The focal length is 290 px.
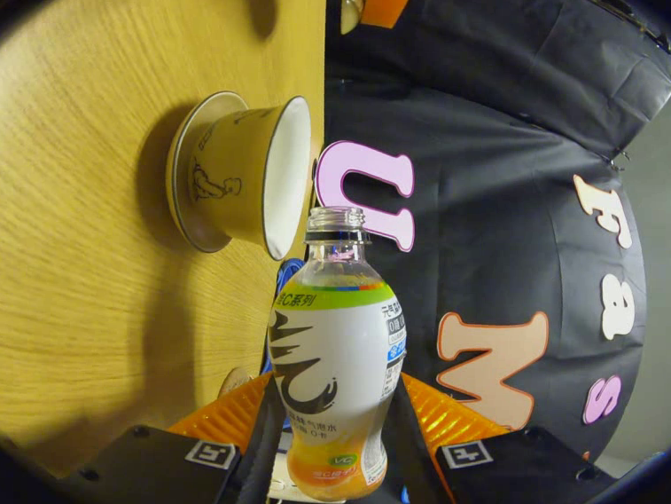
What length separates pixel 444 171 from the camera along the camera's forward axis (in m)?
0.793

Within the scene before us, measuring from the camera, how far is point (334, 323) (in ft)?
0.329

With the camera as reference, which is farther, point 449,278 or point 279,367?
point 449,278

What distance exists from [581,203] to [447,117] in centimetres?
61.6

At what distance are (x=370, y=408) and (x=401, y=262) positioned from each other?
62.4cm

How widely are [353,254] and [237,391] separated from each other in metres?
0.089

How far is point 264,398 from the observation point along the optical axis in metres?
0.105

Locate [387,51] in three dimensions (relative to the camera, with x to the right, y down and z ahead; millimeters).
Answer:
(175, -774, 728)

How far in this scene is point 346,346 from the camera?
99 millimetres

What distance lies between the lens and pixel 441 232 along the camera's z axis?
2.385 ft

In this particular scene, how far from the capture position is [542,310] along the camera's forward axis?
61.4 cm

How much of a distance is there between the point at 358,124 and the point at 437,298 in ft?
2.102

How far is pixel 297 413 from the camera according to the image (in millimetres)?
107

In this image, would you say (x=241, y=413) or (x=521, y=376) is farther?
(x=521, y=376)

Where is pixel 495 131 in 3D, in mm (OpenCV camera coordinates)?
(564, -483, 806)

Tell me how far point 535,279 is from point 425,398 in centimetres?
75.3

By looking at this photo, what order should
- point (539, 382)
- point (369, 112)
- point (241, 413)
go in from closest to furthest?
1. point (241, 413)
2. point (539, 382)
3. point (369, 112)

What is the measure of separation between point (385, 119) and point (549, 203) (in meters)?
0.635

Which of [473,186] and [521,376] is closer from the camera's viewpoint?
[521,376]

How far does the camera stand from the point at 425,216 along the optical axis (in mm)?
751

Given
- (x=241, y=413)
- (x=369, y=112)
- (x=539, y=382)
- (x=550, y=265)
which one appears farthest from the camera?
(x=369, y=112)

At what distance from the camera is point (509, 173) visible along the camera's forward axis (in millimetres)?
781

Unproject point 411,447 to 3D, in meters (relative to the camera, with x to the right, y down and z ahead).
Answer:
(0.026, 0.077, 0.074)
